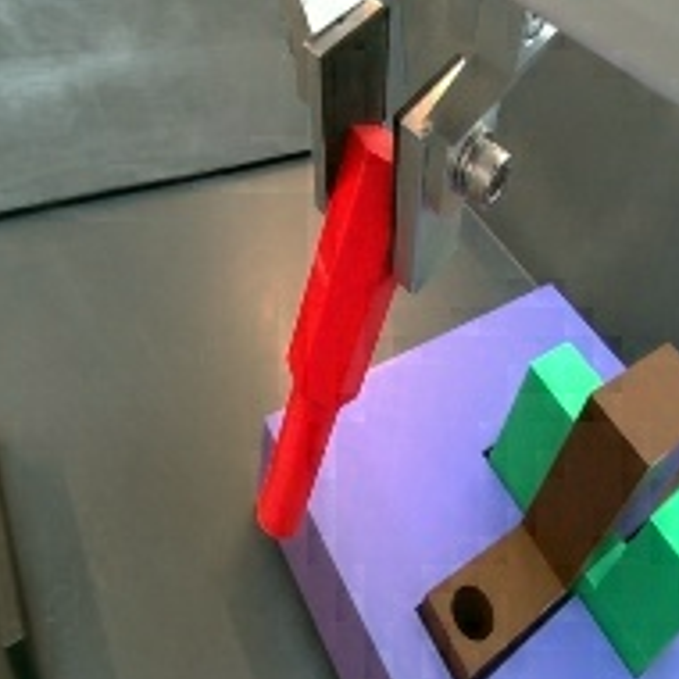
pixel (x=662, y=570) depth: 222 mm
pixel (x=23, y=123) z-depth: 406 mm
distance camera to pixel (x=398, y=341): 413 mm
depth at pixel (x=498, y=609): 238 mm
3D dist pixel (x=37, y=416) to pixel (x=23, y=123): 182 mm
